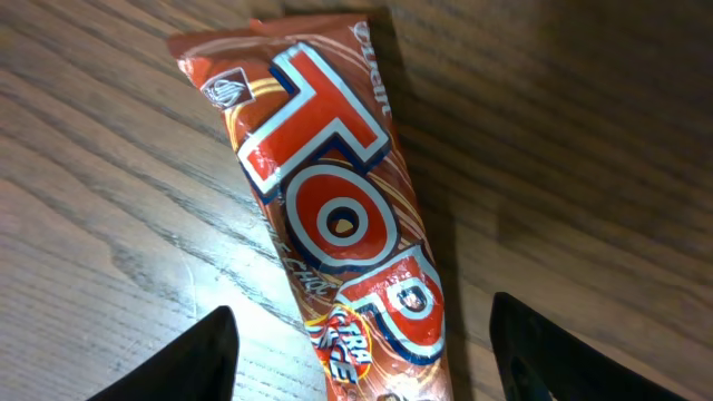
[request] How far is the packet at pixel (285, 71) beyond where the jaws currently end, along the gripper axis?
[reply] Roughly 2.0 centimetres
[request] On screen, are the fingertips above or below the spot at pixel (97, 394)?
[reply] Above
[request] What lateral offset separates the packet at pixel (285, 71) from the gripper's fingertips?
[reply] 1.6 centimetres to the left
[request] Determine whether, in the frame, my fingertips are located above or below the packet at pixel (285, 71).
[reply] Below
